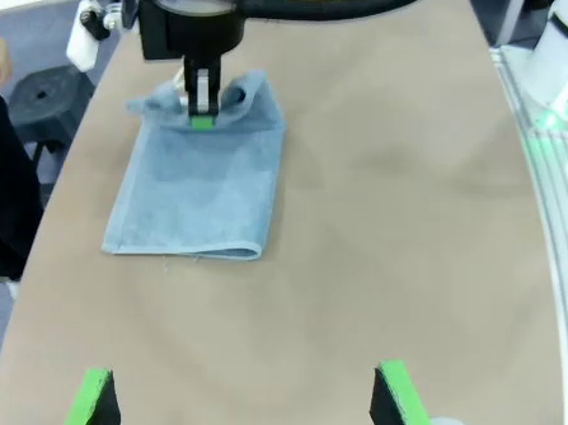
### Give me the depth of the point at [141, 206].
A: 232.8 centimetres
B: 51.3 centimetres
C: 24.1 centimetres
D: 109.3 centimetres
B: 51.3 centimetres

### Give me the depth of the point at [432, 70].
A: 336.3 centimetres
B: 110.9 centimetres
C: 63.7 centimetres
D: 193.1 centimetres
C: 63.7 centimetres

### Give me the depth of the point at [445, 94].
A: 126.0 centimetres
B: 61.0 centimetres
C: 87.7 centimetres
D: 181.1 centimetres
B: 61.0 centimetres

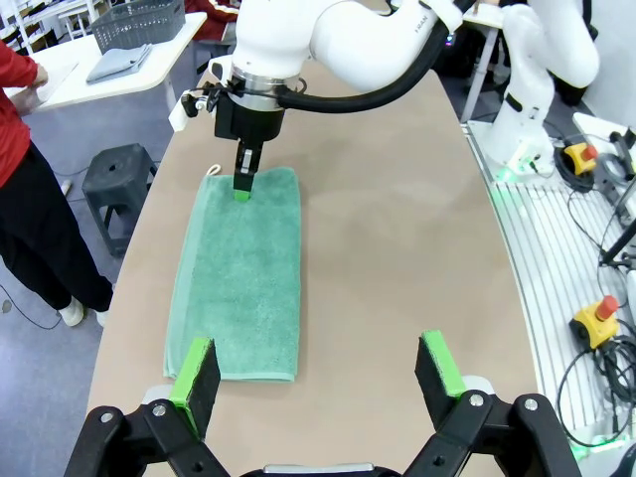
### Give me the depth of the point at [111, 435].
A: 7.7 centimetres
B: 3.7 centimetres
A: 7.7 centimetres

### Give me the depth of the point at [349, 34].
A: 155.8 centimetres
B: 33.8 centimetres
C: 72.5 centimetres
B: 33.8 centimetres

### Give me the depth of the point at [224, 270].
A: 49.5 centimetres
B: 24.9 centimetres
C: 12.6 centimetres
A: 49.5 centimetres

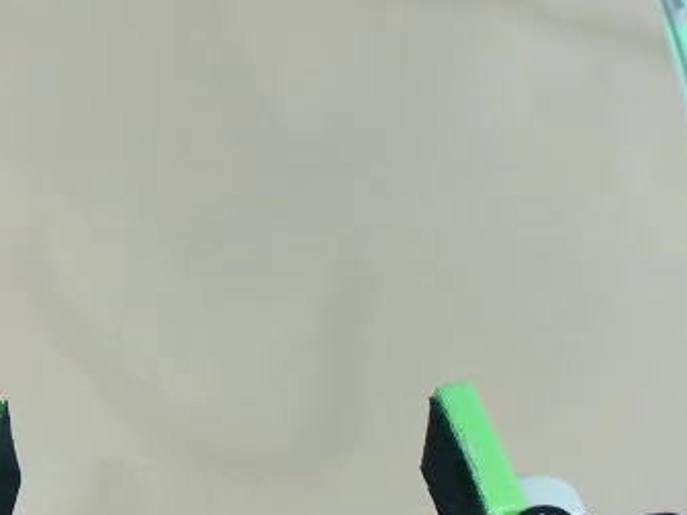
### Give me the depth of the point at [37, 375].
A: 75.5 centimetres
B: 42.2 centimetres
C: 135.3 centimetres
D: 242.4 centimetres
B: 42.2 centimetres

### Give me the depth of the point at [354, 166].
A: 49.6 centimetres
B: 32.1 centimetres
A: 49.6 centimetres

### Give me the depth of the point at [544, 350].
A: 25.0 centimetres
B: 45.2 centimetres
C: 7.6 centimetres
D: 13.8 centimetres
B: 45.2 centimetres

